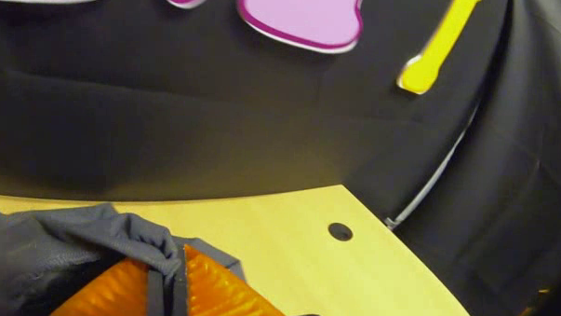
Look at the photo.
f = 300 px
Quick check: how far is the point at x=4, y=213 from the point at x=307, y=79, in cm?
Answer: 40.7 centimeters
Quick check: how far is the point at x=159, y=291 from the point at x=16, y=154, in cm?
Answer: 24.7 centimeters
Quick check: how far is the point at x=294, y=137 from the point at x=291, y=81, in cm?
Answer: 11.2 centimeters
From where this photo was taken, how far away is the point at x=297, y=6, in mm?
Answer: 226 millimeters
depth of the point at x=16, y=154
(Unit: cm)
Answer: 20.9 centimeters
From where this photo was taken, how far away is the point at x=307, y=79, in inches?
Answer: 12.2 inches
